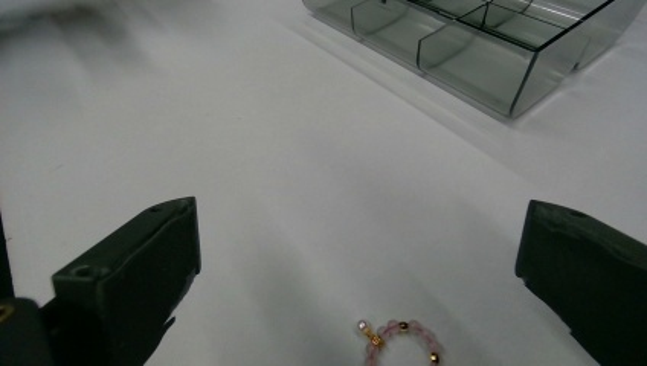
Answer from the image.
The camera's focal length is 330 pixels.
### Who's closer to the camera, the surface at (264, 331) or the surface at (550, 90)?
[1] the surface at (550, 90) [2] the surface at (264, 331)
[2]

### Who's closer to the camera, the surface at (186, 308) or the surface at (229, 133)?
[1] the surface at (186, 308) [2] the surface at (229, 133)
[1]

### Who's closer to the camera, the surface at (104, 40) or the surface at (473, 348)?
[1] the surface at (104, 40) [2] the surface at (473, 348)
[2]

